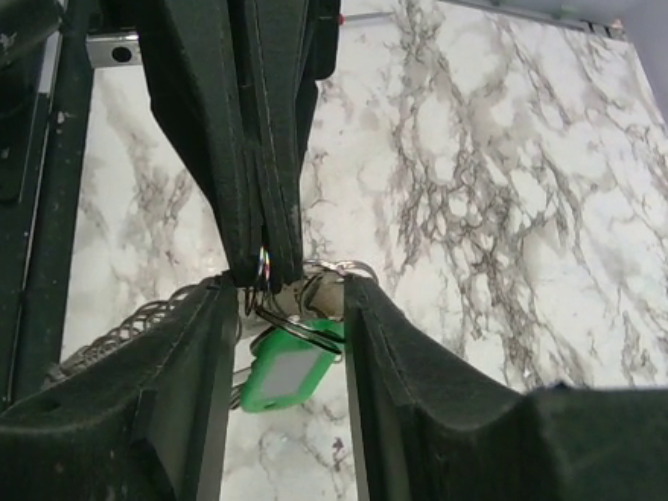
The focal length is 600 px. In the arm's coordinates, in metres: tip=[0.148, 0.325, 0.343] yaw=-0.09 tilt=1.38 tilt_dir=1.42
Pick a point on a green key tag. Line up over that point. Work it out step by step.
Green key tag: pixel (289, 367)
Where the gripper would land: (293, 291)
Error right in the image ≈ 0.005 m
Error up in the image ≈ -0.014 m
Image right, in the arm's axes = (cos(yaw), sin(yaw)) = (cos(-0.09), sin(-0.09)) = (0.996, -0.090)
Image up, in the arm's axes = (-sin(yaw), cos(yaw)) = (0.090, 0.996)
Move = error right * image right + error up * image up = 0.005 * (0.996, -0.090) + (-0.014) * (0.090, 0.996) = (0.004, -0.014) m
Goal = tip + move = (0.148, 0.325) + (0.004, -0.014) = (0.152, 0.311) m
Distance to move = sqrt(0.004^2 + (-0.014)^2) = 0.015 m
Lined up before the move (within 0.02 m)? 0.015 < 0.02, so yes
